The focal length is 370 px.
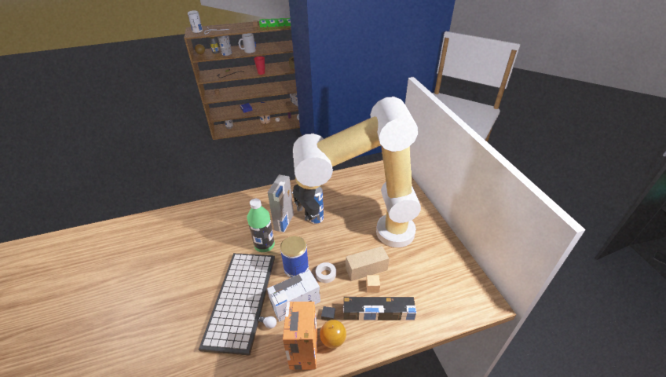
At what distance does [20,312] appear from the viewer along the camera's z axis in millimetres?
1002

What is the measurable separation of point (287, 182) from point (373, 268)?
0.372 meters

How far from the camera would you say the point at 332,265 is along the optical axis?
3.552ft

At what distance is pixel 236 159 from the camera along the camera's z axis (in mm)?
2664

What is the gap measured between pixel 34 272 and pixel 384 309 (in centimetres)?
104.7

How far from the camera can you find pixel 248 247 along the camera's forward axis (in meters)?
1.163

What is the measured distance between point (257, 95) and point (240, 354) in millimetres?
2146

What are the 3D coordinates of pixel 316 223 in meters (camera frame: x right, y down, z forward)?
(-0.054, 0.117, 1.226)

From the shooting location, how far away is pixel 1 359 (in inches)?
35.77

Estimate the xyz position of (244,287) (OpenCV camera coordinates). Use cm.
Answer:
(-25.0, 27.9, 103.3)

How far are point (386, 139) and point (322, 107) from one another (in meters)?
1.485

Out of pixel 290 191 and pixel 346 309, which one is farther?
pixel 290 191

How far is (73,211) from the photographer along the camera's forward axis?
7.492 feet

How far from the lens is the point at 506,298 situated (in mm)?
1022

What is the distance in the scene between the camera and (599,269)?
190.8 cm

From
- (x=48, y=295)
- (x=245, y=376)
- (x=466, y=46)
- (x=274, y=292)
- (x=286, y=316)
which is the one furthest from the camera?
(x=466, y=46)
